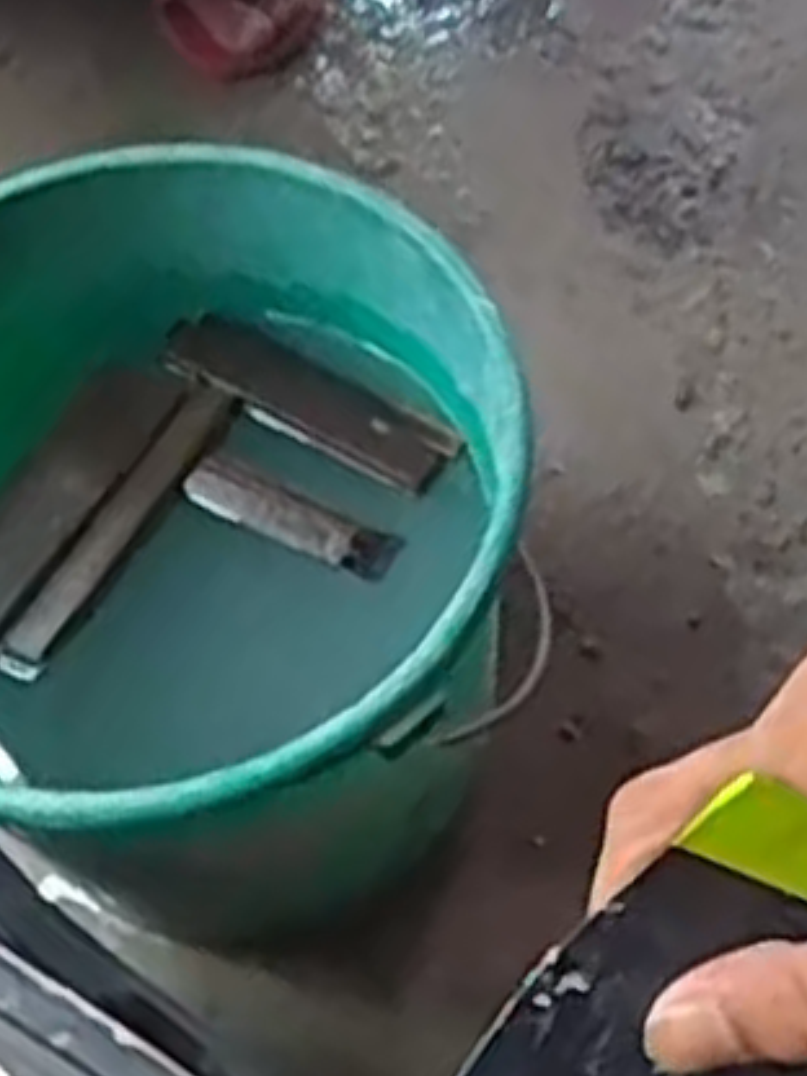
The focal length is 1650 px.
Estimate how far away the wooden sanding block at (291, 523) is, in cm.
69.3
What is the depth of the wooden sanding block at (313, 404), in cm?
71.4
